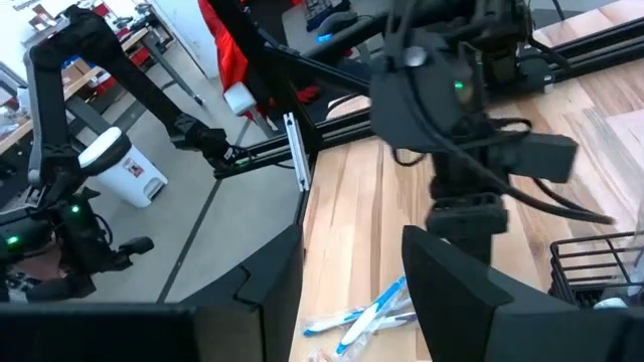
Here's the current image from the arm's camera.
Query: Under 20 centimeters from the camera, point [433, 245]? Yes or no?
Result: Yes
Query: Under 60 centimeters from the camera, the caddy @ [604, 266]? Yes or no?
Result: Yes
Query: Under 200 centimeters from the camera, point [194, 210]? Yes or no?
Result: No
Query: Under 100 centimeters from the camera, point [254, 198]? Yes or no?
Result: No
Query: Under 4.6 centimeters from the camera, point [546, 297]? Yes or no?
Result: No
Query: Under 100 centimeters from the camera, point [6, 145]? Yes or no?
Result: No
